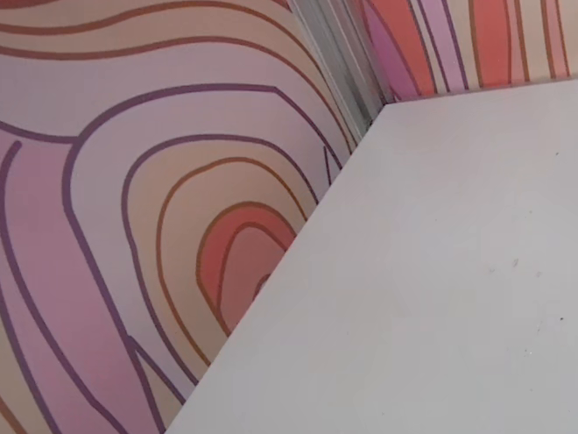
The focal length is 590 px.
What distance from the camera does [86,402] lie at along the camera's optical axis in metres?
0.388

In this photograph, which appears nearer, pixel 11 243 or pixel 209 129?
pixel 11 243

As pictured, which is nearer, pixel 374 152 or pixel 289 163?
pixel 374 152

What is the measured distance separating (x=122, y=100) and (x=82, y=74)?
0.076 feet

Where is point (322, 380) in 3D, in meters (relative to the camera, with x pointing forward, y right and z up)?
(0.318, 0.017, -0.080)

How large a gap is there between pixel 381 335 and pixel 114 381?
6.68 inches

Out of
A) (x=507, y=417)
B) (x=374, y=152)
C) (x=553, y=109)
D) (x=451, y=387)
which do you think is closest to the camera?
(x=507, y=417)

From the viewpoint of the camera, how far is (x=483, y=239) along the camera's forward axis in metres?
0.334

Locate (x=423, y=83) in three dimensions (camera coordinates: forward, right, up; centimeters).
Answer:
(54.6, 12.0, 11.2)

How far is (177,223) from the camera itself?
0.440 metres

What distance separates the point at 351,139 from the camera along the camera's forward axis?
0.578m

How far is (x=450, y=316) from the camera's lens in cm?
30.3

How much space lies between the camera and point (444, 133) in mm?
447

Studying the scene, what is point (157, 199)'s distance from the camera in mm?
432

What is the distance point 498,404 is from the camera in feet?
0.801

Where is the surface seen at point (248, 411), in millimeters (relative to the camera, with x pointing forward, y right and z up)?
(330, -21, -96)

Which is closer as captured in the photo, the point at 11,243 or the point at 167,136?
the point at 11,243

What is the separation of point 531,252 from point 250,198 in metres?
0.237

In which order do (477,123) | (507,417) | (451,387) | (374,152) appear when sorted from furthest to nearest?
1. (374,152)
2. (477,123)
3. (451,387)
4. (507,417)

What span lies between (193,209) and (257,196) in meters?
0.056

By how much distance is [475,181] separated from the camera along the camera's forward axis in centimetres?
38.2

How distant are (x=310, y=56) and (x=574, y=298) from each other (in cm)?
34.0

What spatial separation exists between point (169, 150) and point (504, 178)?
0.707 feet
